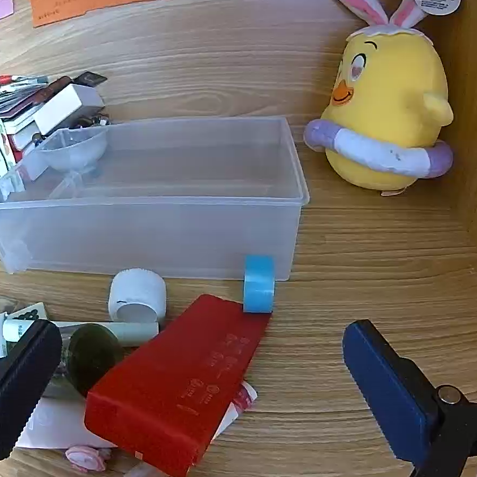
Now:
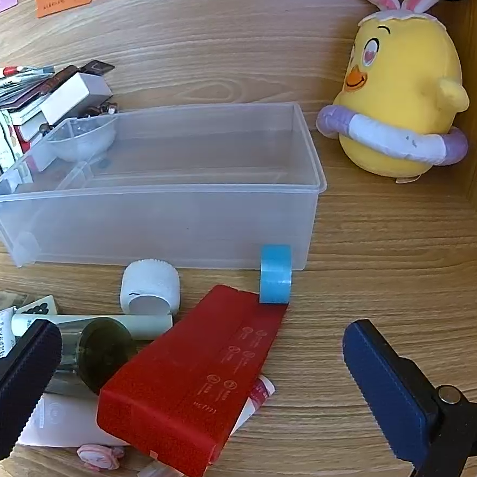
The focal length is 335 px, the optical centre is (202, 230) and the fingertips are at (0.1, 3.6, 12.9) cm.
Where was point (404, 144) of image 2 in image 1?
[388, 158]
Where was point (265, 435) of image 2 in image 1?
[248, 439]
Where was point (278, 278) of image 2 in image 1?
[261, 288]
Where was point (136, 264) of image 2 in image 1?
[124, 273]
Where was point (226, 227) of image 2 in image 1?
[212, 238]
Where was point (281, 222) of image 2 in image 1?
[266, 233]
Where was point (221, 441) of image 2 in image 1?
[204, 443]
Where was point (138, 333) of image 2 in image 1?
[125, 339]
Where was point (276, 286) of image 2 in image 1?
[259, 295]
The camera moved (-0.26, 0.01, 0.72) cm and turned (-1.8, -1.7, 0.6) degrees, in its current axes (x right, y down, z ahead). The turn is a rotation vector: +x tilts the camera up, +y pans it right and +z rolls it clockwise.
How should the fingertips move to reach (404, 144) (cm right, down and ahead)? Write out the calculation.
In image 1: (388, 158)
Lens distortion: too large to triangulate
Depth by eye ≈ 22.7 cm
Right of the camera ≈ 16.3 cm
Down from the camera ≈ -6.9 cm
From the fingertips = (right, down, depth) - fingertips = (16.3, -6.9, 22.7) - (0.1, 3.6, 12.9) = (16.2, -10.5, 9.8) cm
Between the fingers? no
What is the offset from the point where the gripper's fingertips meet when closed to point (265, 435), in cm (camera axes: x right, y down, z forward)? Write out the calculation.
In image 1: (248, 439)
Lens distortion: large, but it mostly cancels out here
Without the rotation = (248, 439) rotated by (1.8, 1.7, -0.6) degrees = (259, 425)
Shift in y = 425 - 435 = -10 px
Pixels from centre = 425 - 230 = 195 px
Depth = (focal length × move down - pixels from centre × move ahead) / shift = (335 × 0.01 - 195 × 0.72) / (-10) = (3.35 - 140.4) / (-10) = -137.05 / (-10) = 13.7 cm
Right of the camera ≈ 3.0 cm
Down from the camera ≈ 9.9 cm
From the fingertips = (right, down, depth) - fingertips = (3.0, 9.9, 13.7) - (0.1, 3.6, 12.9) = (2.9, 6.3, 0.8) cm
Between the fingers? no
